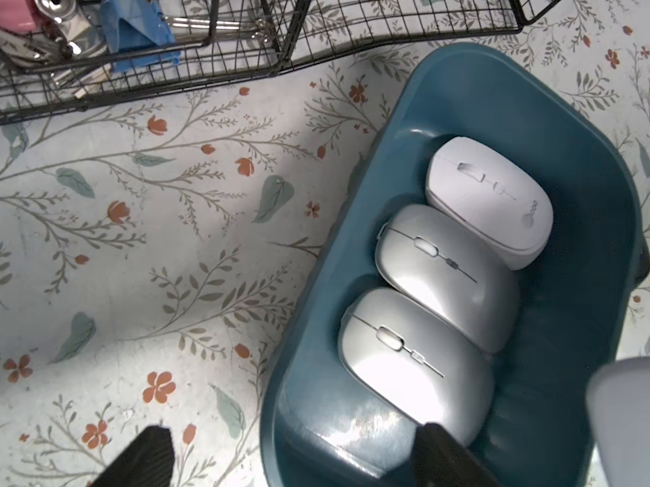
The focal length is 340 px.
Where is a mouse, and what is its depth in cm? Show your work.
Pixel: (403, 352)
Opposite edges: (346, 310), (487, 414)
Size in pixels = √((487 - 346)² + (414 - 310)²) = 175 px
Actual size ≈ 10.5 cm
Distance from the camera = focal length × actual size / size in pixels = 340 × 10.5 / 175 = 20.4 cm
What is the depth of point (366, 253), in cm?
21.9
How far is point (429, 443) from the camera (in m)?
0.086
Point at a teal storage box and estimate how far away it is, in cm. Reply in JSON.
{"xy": [336, 439], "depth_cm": 20.1}
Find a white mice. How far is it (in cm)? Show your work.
Pixel: (479, 188)
Opposite edges: (435, 154), (546, 242)
Size in pixels = √((546 - 435)² + (242 - 154)²) = 142 px
Actual size ≈ 9.0 cm
Distance from the camera = focal length × actual size / size in pixels = 340 × 9.0 / 142 = 21.5 cm
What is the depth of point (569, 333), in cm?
19.2
